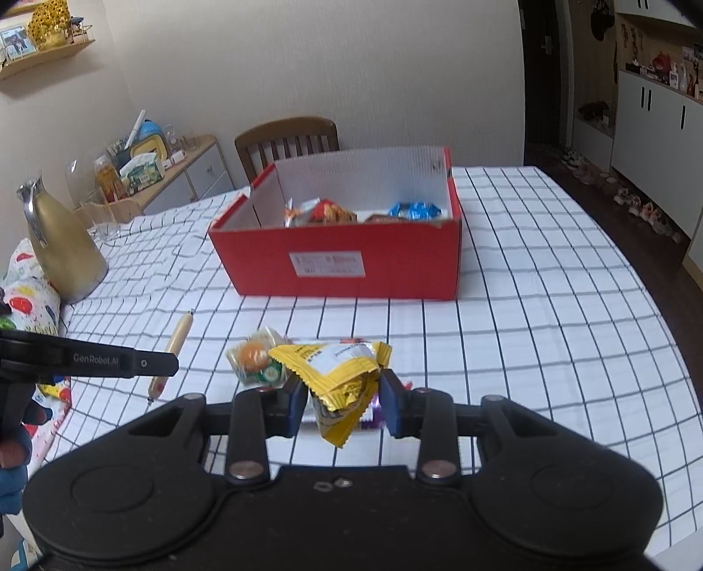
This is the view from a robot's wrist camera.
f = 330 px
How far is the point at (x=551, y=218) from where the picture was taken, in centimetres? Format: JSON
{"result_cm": 43}
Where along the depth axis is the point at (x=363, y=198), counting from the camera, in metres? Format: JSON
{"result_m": 0.51}
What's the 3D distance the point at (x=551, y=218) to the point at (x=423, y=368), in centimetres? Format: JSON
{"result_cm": 35}
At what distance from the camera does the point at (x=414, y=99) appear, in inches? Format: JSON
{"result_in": 41}
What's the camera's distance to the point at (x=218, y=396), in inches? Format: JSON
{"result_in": 12}
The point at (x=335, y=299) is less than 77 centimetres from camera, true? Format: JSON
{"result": true}
